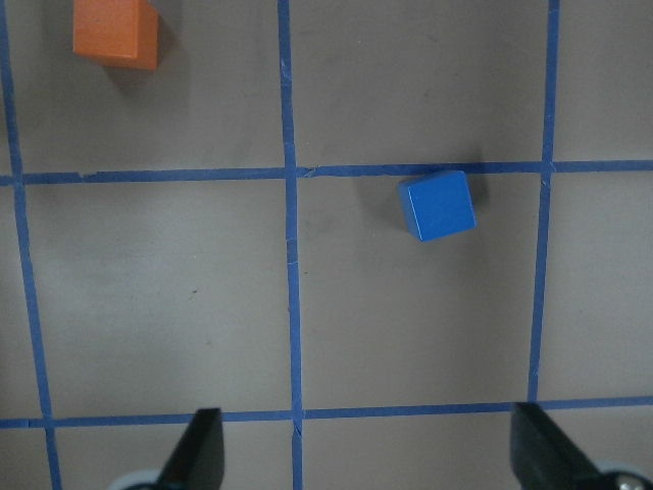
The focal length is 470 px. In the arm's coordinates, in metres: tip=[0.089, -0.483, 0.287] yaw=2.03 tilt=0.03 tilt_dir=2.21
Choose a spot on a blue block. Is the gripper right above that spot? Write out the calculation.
Blue block: pixel (436, 201)
Spot straight below the gripper: (332, 273)
Gap right in the image ≈ 0.086 m
Gap up in the image ≈ 0.067 m
Image right, in the arm's axes = (cos(yaw), sin(yaw)) = (cos(2.03), sin(2.03)) = (-0.443, 0.896)
Image up, in the arm's axes = (-sin(yaw), cos(yaw)) = (-0.896, -0.443)
Move = gap right · image right + gap up · image up = 0.086 · (-0.443, 0.896) + 0.067 · (-0.896, -0.443) = (-0.098, 0.047) m
New position = tip + move = (0.089, -0.483) + (-0.098, 0.047) = (-0.009, -0.436) m
Length of the move = √((-0.098)² + 0.047²) = 0.109 m
Lined up (within 0.02 m)? 0.109 ≥ 0.02, so no
